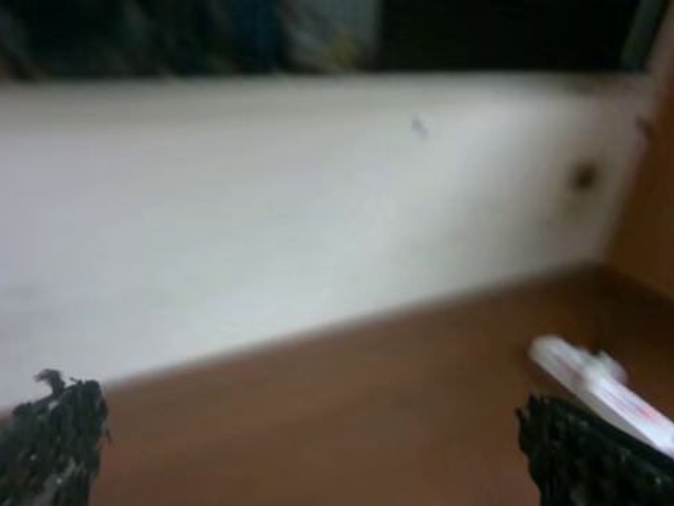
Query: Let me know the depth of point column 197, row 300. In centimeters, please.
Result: 63.1 centimeters
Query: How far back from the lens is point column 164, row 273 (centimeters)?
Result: 59.0 centimeters
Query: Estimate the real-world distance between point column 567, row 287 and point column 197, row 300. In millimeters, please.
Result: 754 millimeters
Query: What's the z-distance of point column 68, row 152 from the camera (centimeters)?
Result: 47.8 centimeters
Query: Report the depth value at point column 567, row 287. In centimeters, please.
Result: 96.3 centimeters
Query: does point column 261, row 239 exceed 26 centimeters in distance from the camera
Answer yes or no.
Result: Yes
